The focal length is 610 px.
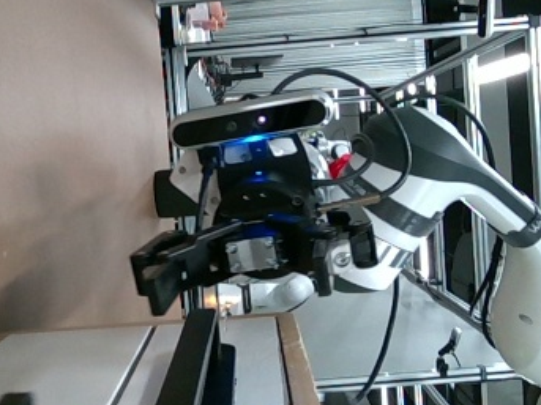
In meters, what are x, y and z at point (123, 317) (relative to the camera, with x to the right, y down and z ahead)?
(-0.207, 0.162, 0.849)

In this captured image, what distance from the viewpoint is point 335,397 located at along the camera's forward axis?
0.498ft

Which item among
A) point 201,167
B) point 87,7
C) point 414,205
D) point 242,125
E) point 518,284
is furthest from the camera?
point 87,7

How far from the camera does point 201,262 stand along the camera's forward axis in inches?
17.18

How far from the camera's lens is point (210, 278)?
0.45 meters

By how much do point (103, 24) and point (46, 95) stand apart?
303 millimetres

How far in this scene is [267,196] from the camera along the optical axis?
1.499ft

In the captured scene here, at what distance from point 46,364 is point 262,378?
133mm

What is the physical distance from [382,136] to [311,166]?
0.16m

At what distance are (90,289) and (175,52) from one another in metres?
1.25

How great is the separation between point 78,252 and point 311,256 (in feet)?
1.02

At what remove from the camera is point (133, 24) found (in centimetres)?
107.3

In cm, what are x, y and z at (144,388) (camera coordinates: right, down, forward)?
(-6.4, 9.3, 30.5)

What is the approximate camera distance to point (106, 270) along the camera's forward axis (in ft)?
2.53

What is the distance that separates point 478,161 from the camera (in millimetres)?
620

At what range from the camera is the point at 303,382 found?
0.976ft

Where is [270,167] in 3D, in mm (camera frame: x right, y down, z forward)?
(-1, -26, 466)

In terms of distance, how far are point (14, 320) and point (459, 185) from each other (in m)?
0.43

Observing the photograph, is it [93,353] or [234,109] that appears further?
[234,109]

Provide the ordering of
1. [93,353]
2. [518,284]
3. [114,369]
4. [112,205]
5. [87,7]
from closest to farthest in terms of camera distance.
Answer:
[114,369]
[93,353]
[518,284]
[87,7]
[112,205]

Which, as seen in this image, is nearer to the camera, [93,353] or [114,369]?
[114,369]

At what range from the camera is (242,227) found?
451mm

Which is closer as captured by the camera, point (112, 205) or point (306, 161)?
point (306, 161)
